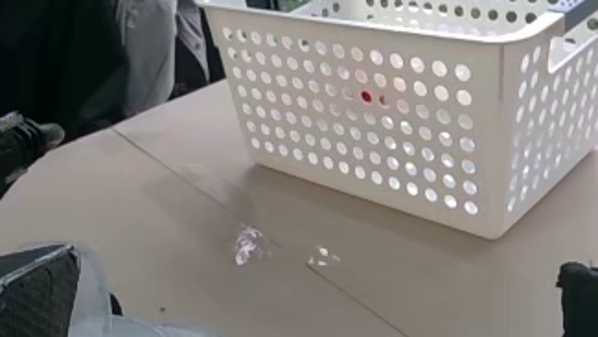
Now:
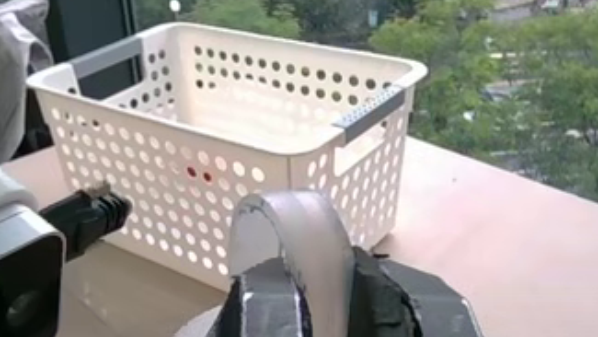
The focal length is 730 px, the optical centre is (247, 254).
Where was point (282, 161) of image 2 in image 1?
[494, 51]
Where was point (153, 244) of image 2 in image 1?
[331, 167]
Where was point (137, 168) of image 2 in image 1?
[316, 84]
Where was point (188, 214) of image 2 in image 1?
[374, 130]
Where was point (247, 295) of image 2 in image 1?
moved
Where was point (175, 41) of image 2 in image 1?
out of view
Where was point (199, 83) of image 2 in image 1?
[369, 1]
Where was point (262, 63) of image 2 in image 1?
out of view
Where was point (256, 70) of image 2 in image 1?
out of view
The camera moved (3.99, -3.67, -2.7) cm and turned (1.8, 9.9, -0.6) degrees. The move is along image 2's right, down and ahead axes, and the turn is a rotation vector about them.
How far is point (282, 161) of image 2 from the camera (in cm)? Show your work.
In image 1: (494, 51)
Lens distortion: small
With the camera's turn undone = (494, 51) rotated by (-1.8, -9.9, 0.6) degrees = (360, 85)
Shift in x = 360 − 282 = 78 px
Pixels from centre = 360 − 247 = 113 px
Depth = (focal length × move right − pixels from centre × move ahead) / shift = (730 × 3.99 − 113 × (-2.7)) / 78 = (2912.7 − (-305.1)) / 78 = 3217.8 / 78 = 41.3 cm
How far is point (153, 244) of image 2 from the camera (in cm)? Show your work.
In image 1: (331, 167)
Lens distortion: small
With the camera's turn undone = (331, 167) rotated by (-1.8, -9.9, 0.6) degrees = (205, 191)
Shift in y = 191 − 244 = -53 px
Pixels from centre = 191 − 254 = -63 px
Depth = (focal length × move down − pixels from centre × move ahead) / shift = (730 × (-3.67) − (-63) × (-2.7)) / (-53) = (-2679.1 − 170.1) / (-53) = -2849.2 / (-53) = 53.8 cm
